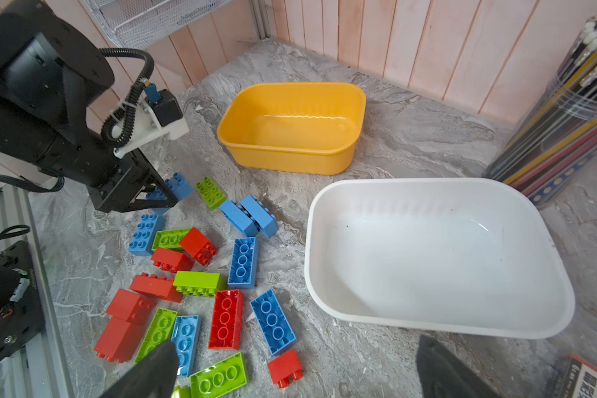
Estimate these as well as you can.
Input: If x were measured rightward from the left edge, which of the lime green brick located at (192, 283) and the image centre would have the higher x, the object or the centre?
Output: the centre
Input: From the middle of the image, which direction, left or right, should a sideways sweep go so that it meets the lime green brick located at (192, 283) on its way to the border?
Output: left
